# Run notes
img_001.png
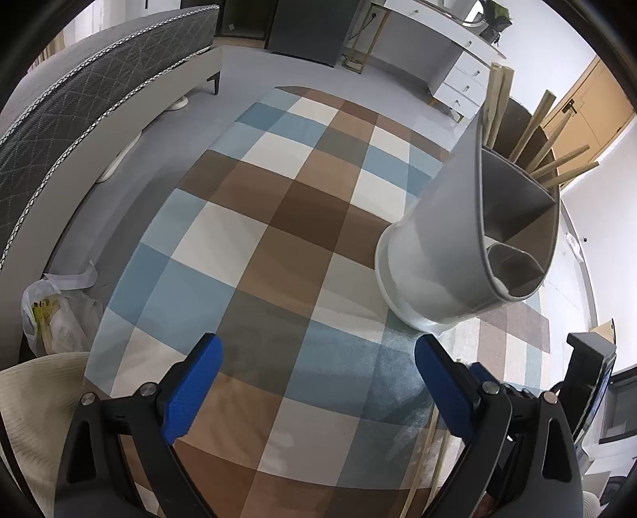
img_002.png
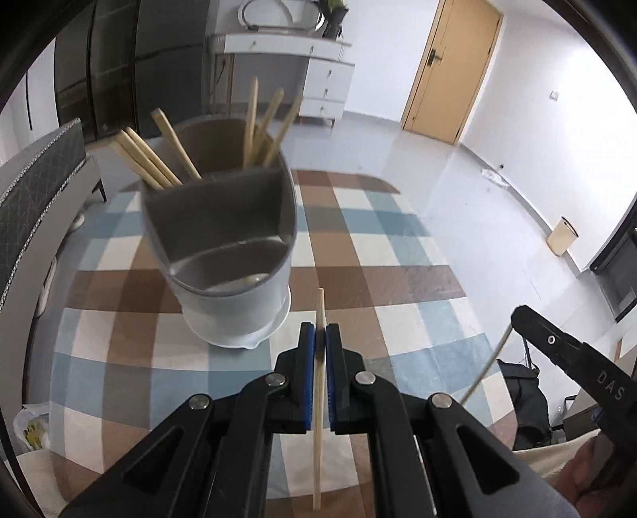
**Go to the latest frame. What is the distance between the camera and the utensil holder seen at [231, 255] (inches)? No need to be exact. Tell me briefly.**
It's roughly 6 inches from the lens.

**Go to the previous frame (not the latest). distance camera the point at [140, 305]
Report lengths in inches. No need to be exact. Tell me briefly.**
Roughly 6 inches from the viewpoint.

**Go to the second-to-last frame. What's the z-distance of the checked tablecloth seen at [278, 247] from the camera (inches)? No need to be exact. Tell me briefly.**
That's 8 inches.

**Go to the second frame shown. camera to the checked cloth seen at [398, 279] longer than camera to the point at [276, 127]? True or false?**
False.

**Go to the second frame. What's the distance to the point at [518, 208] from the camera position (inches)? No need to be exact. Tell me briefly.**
Close to 67 inches.

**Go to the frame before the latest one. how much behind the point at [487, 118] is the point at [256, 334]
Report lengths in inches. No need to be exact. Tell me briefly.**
That's about 3 inches.

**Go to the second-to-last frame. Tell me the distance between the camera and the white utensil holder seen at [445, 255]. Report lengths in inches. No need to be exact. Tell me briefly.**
That's 5 inches.

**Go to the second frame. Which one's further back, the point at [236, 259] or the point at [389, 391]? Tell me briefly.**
The point at [236, 259] is the farther one.

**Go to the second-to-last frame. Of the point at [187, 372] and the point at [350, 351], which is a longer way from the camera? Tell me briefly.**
The point at [350, 351] is further away.

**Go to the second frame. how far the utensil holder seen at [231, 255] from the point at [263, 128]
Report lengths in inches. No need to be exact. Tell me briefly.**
Somewhere around 4 inches.

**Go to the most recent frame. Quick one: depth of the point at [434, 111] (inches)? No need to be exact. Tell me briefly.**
Around 82 inches.

